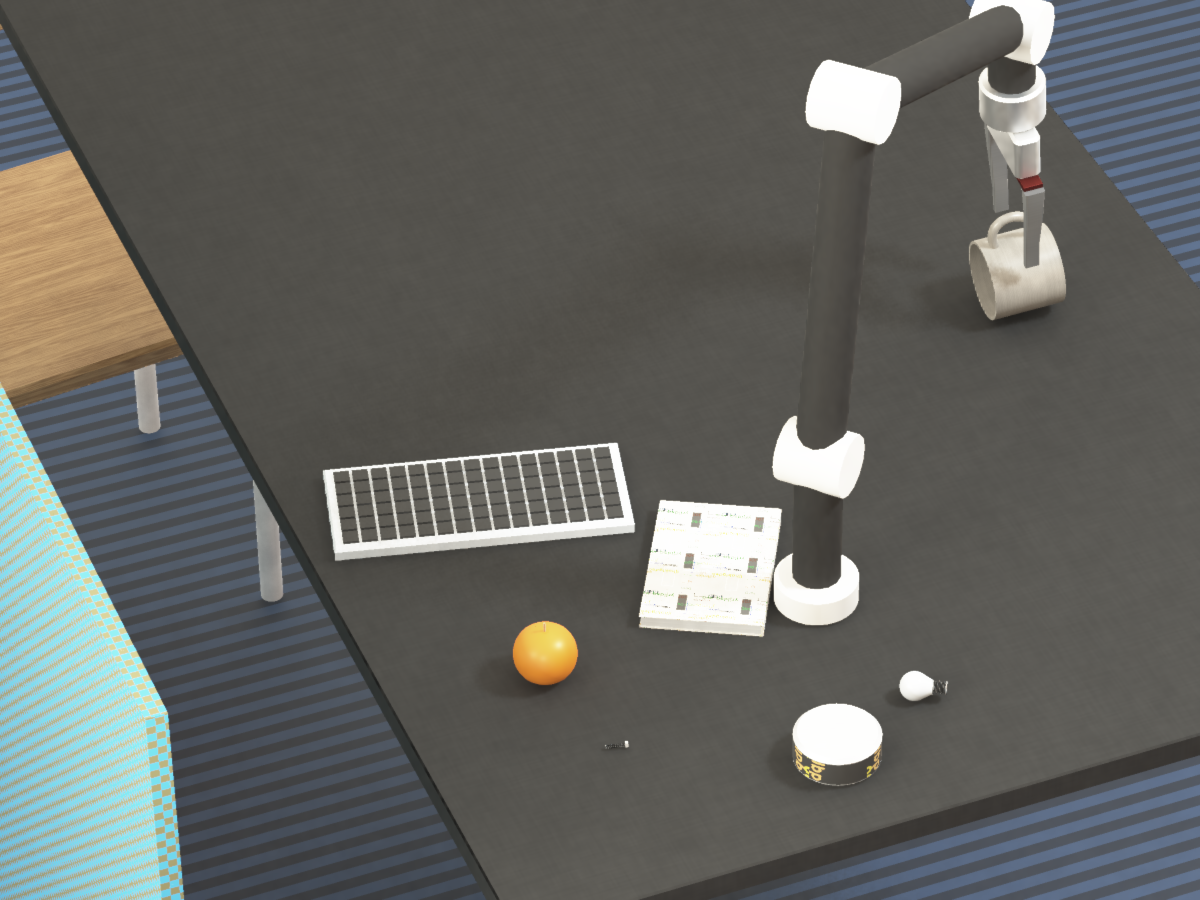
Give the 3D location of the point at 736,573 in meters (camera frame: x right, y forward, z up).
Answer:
(0.135, 5.166, -0.122)

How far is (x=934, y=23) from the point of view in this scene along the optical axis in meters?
5.923

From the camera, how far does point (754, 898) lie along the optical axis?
6127 mm

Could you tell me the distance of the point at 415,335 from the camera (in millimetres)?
5491

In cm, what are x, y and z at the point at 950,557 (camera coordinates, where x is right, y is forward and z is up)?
(34.9, 520.3, -10.7)

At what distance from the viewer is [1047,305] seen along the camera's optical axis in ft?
17.991

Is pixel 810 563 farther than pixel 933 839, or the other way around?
pixel 933 839

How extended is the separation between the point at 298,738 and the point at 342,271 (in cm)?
94.8

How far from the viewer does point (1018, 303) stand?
17.894 feet

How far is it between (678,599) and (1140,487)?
0.503m

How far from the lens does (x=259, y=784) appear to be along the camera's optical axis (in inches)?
247.59

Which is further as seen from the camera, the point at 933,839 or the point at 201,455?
the point at 201,455

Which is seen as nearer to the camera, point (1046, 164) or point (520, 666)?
point (520, 666)

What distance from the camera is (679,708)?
503.5 centimetres

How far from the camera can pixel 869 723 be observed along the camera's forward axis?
4.963 metres

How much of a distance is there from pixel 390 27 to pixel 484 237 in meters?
0.413

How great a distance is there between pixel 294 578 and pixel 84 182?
56.6 cm
